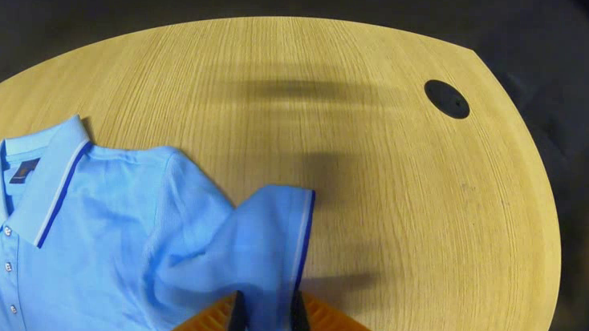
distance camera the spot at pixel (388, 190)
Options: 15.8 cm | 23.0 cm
15.8 cm
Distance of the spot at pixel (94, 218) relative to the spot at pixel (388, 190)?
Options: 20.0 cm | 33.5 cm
20.0 cm
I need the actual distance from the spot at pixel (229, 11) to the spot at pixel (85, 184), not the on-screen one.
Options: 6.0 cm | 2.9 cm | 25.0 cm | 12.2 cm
25.0 cm
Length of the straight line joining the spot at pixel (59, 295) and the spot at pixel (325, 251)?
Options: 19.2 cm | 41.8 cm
19.2 cm
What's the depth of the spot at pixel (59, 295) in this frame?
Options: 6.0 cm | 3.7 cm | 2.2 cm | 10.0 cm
10.0 cm
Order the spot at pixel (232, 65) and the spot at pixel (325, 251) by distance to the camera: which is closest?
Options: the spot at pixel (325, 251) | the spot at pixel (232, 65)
the spot at pixel (325, 251)
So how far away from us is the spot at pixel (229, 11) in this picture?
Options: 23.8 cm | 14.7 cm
23.8 cm
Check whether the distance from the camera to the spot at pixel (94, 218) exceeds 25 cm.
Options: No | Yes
No
